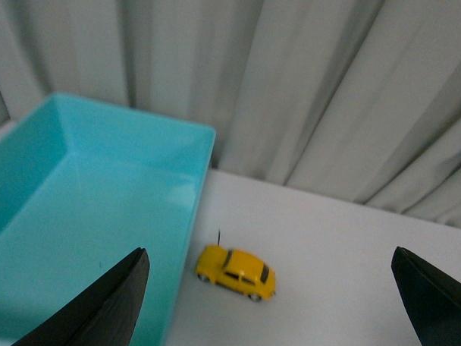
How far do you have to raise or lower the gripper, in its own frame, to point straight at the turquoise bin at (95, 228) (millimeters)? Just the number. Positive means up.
-180
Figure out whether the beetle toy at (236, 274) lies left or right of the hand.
left
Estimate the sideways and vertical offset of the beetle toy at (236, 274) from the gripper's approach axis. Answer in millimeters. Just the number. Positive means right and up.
(-11, -205)
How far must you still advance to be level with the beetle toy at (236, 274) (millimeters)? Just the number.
186
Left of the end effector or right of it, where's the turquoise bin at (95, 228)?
left
